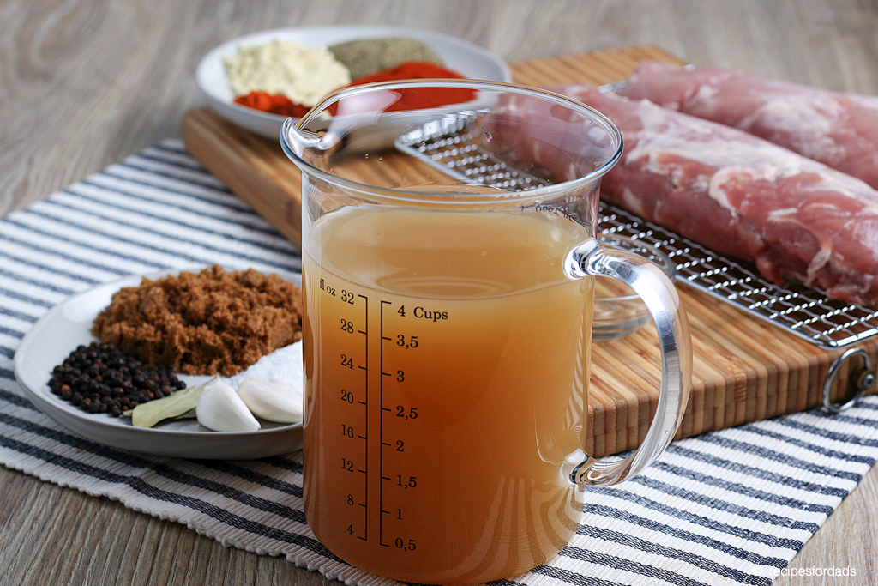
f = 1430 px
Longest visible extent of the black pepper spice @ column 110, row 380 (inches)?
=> close to 2.2in
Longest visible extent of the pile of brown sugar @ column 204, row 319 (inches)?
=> close to 3.7in
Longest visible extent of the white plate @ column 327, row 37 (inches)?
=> close to 8.0in
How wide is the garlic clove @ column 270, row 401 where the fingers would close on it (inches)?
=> Around 0.6in across.
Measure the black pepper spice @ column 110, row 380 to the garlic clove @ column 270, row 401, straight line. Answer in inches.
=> Just about 2.8in.
